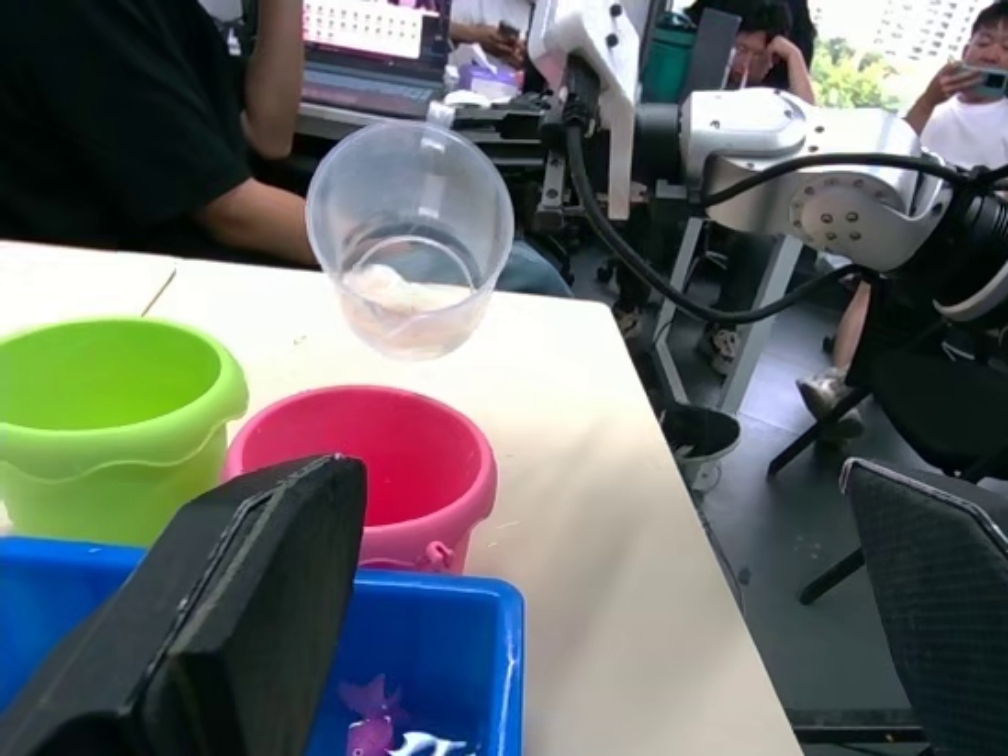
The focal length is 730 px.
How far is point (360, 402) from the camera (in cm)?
34.2
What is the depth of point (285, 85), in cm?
91.8
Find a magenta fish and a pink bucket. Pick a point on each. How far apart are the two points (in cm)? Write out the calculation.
Magenta fish: at (369, 734), depth ~ 27.0 cm
Pink bucket: at (430, 463), depth ~ 35.3 cm
Offset in the image plane ~ 10.0 cm
Depth offset = 35.3 - 27.0 = 8.3 cm
Total distance = sqrt(offset in the image plane**2 + depth offset**2) = sqrt(10.0**2 + 8.3**2) = 13.0 cm
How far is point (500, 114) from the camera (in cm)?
33.3
